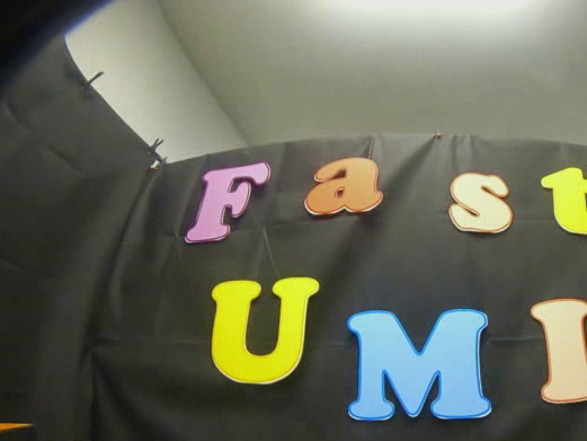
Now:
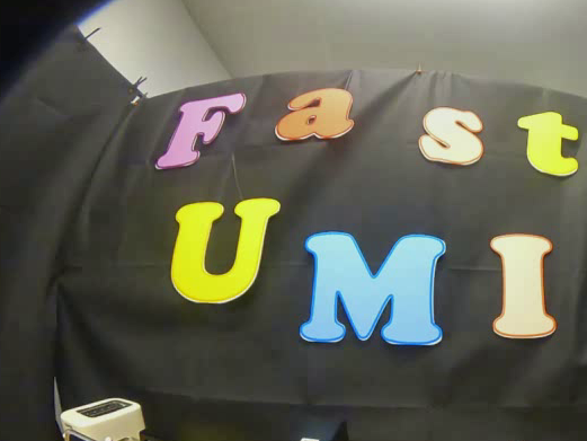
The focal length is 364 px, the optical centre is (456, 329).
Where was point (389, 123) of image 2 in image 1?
[417, 193]
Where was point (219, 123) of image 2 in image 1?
[246, 195]
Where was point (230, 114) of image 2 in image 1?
[256, 185]
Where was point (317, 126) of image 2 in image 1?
[346, 199]
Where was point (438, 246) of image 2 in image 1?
[480, 319]
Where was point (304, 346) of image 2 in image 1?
[354, 424]
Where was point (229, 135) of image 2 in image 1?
[257, 209]
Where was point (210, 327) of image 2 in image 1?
[256, 406]
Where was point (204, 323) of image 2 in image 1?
[250, 401]
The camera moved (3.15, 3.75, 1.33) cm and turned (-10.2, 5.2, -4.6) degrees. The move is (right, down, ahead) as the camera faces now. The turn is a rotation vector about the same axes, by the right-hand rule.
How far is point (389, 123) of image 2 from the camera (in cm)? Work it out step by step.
In image 1: (417, 193)
Lens distortion: too large to triangulate
Depth by eye ≈ 83.2 cm
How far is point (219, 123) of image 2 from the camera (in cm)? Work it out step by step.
In image 1: (246, 195)
Lens distortion: too large to triangulate
Depth by eye ≈ 74.4 cm
